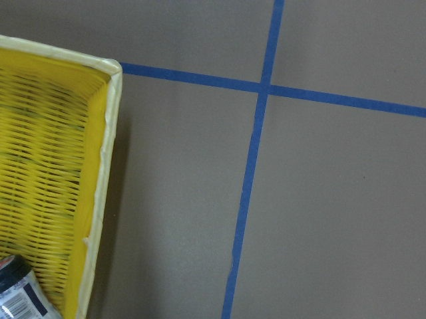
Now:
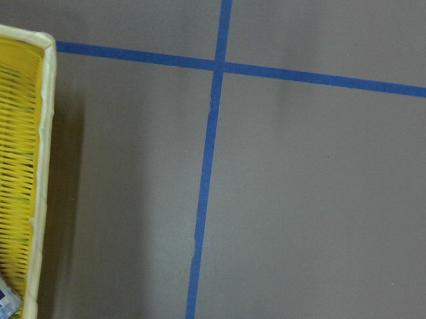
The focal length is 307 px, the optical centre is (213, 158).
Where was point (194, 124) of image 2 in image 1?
[237, 144]
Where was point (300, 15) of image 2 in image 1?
[344, 41]
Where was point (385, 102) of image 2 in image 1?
[420, 127]
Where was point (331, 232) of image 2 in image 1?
[363, 250]
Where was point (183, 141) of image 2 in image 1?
[225, 161]
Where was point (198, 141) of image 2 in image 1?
[240, 161]
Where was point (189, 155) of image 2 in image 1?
[231, 174]
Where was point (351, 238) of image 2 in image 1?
[383, 256]
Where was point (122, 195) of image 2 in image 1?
[164, 211]
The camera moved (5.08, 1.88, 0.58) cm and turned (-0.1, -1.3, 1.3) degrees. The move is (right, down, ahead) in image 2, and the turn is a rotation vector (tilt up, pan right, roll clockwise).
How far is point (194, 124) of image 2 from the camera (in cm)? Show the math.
Match in image 1: (237, 144)
Lens distortion: small
Without the rotation = (237, 144) rotated by (0.1, 1.3, -1.3) degrees = (244, 143)
Shift in x = 244 - 194 = 50 px
Pixels from centre = 244 - 213 = 31 px
Depth = (focal length × move right - pixels from centre × move ahead) / shift = (307 × 5.08 - 31 × 0.58) / 50 = (1559.56 - 17.98) / 50 = 1541.58 / 50 = 30.8 cm
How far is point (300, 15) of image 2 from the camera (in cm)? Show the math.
Match in image 1: (344, 41)
Lens distortion: small
Without the rotation = (344, 41) rotated by (0.1, 1.3, -1.3) degrees = (350, 36)
Shift in x = 350 - 300 = 50 px
Pixels from centre = 350 - 213 = 137 px
Depth = (focal length × move right - pixels from centre × move ahead) / shift = (307 × 5.08 - 137 × 0.58) / 50 = (1559.56 - 79.46) / 50 = 1480.1 / 50 = 29.6 cm
